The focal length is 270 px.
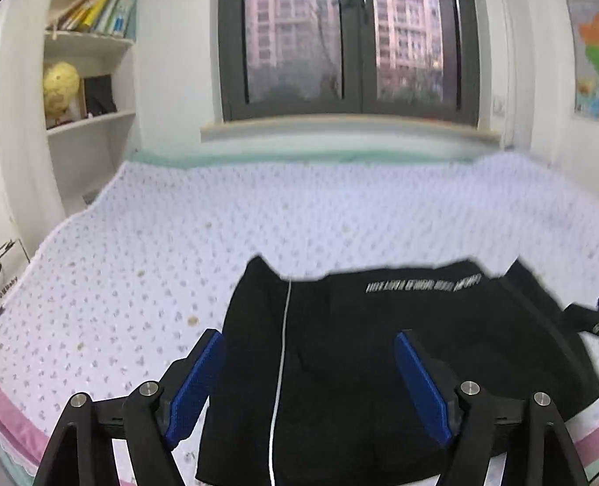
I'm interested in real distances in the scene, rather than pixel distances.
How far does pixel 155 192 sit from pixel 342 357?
918 millimetres

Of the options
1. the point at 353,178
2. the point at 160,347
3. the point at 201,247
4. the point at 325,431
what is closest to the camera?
the point at 325,431

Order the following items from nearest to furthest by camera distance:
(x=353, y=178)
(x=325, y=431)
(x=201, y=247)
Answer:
(x=325, y=431) → (x=201, y=247) → (x=353, y=178)

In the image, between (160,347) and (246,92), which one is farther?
(246,92)

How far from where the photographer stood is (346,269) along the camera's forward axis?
54.3 cm

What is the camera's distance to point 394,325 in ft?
0.994

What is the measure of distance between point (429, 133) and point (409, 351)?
114.4 centimetres

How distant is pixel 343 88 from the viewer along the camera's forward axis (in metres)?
1.056

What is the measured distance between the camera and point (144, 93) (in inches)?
39.14

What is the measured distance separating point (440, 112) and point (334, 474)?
134.8cm

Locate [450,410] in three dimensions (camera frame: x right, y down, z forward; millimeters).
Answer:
(44, 49, 59)

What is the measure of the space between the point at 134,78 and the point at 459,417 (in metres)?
1.510

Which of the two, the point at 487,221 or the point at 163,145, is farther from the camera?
the point at 163,145

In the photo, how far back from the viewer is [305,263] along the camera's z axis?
564 mm

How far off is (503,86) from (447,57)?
305 millimetres

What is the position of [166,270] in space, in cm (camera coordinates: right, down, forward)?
(-30.0, 5.9, 55.5)

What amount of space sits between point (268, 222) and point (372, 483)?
2.053ft

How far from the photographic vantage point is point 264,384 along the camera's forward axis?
25.3 cm

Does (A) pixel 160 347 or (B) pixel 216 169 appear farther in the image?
(B) pixel 216 169

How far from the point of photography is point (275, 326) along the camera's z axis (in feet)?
1.067

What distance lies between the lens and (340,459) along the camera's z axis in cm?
18.0

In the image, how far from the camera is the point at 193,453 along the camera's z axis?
23.4cm

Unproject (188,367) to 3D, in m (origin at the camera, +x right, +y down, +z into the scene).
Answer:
(-0.040, 0.044, 0.083)
